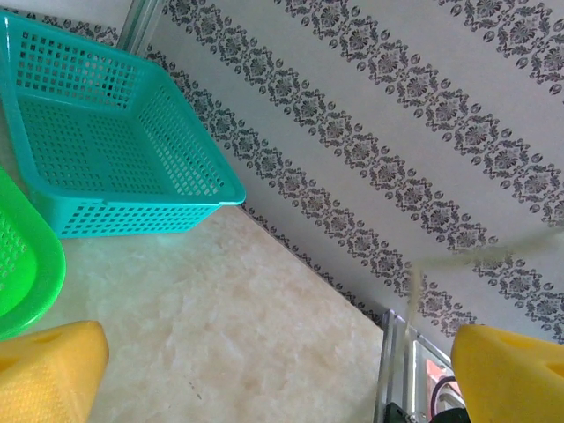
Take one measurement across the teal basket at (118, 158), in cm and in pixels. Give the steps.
Actual size: about 34.7 cm
Opposite edges: (24, 18), (161, 232)
Size in the image = sqrt((161 - 24)^2 + (232 - 18)^2) = 254 px
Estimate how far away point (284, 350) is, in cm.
46.3
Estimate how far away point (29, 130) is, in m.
0.472
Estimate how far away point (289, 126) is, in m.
0.636
